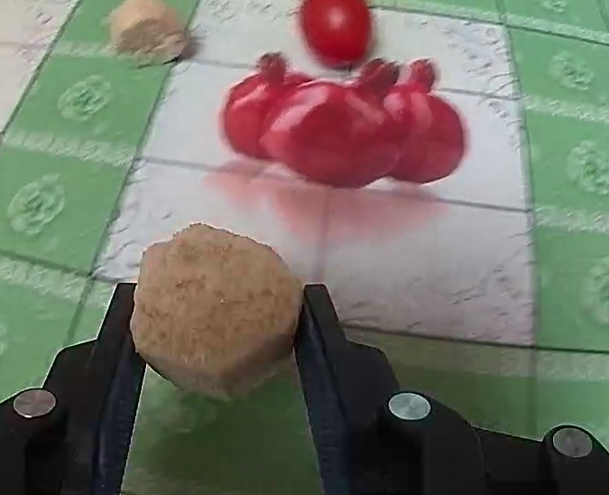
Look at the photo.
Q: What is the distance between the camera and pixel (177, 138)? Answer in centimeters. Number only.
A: 19
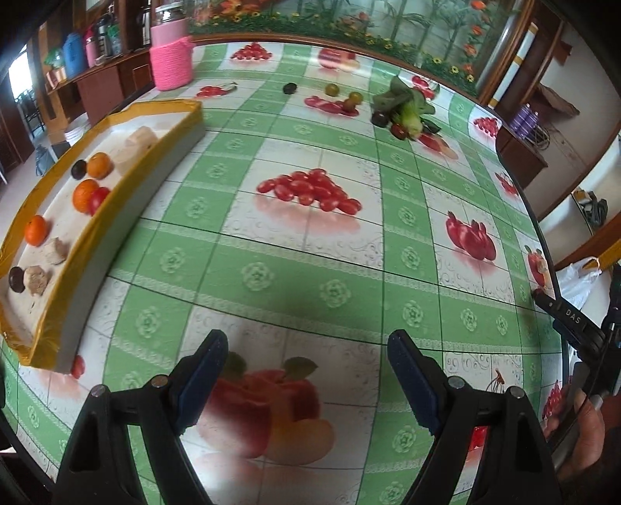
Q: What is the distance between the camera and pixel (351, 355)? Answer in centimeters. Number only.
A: 15
